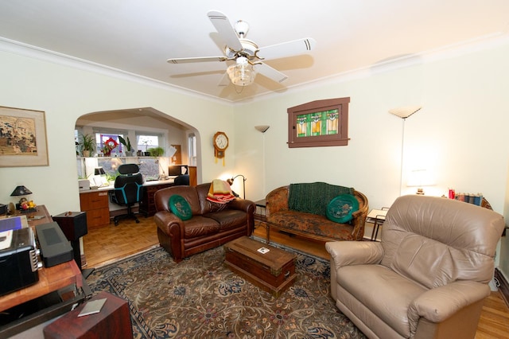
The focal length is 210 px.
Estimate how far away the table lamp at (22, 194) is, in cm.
220.7
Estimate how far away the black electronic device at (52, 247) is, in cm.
120.7
